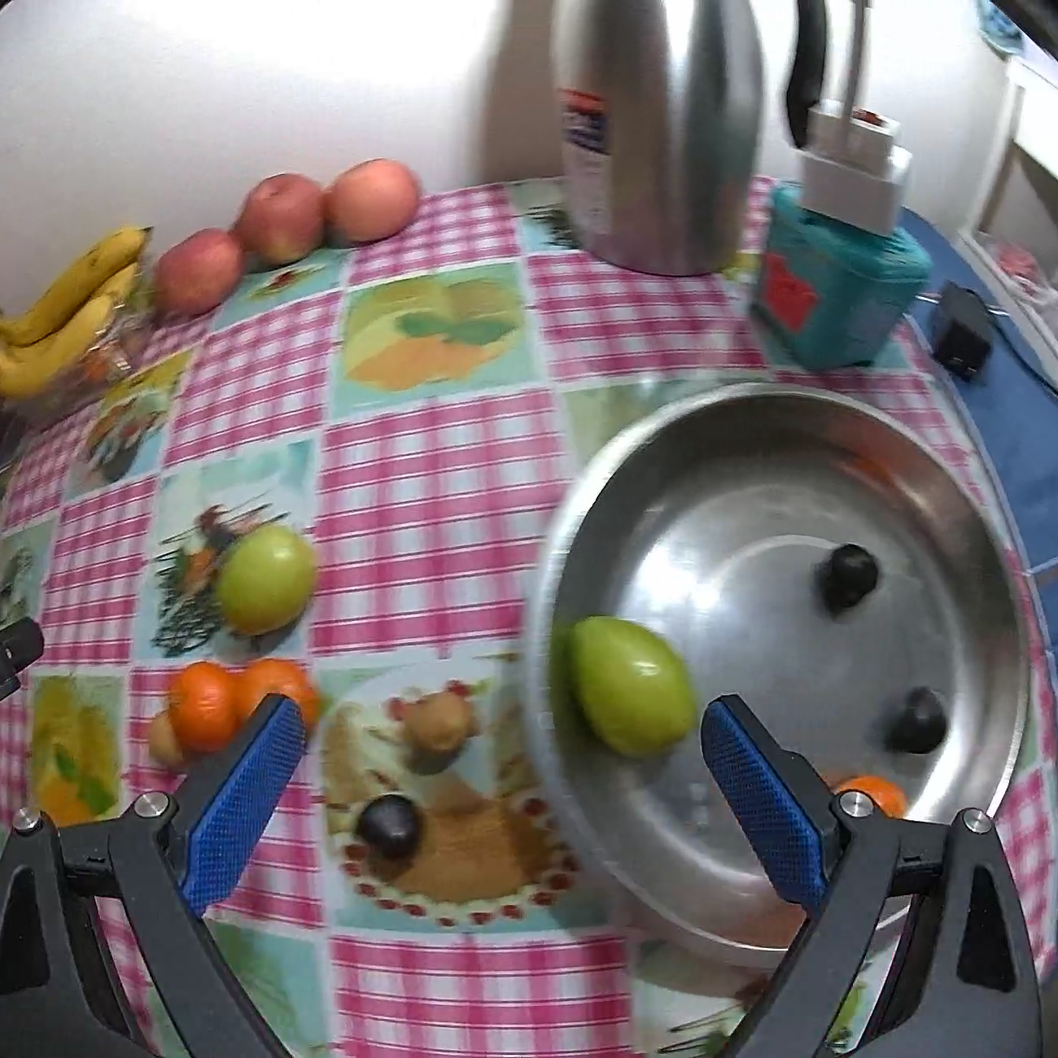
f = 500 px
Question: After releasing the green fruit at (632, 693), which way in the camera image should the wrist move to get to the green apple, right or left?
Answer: Left.

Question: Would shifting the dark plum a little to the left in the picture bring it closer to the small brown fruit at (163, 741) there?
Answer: Yes.

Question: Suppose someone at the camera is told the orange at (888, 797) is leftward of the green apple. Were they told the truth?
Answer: No.

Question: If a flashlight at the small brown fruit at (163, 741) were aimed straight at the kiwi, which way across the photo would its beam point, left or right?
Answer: Right.

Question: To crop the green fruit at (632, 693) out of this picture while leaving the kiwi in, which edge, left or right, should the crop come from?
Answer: Right.

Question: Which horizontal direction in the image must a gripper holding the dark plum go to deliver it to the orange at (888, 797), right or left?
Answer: Right.

